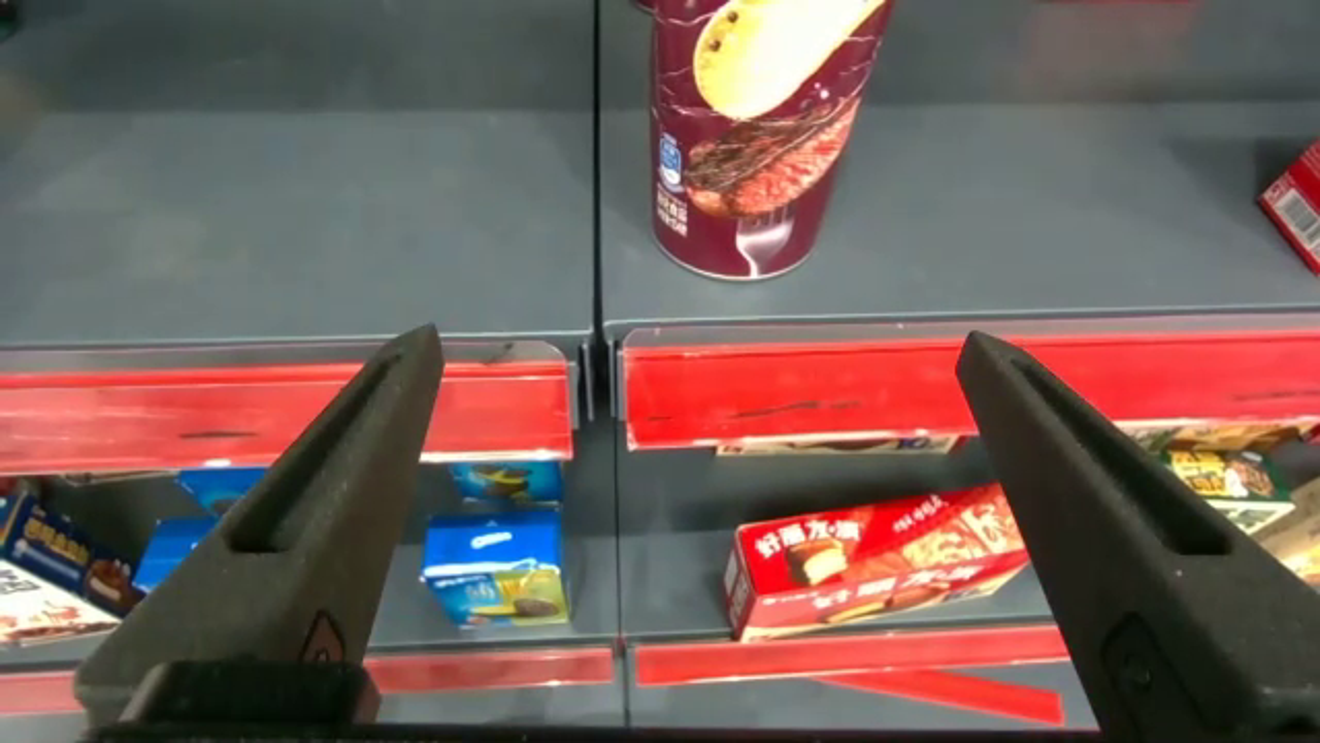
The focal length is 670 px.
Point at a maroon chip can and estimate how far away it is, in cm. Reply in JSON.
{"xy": [764, 62], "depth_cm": 17.8}
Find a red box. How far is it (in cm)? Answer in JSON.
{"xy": [832, 568], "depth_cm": 46.2}
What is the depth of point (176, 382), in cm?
22.1
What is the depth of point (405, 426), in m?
0.104
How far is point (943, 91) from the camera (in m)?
0.308
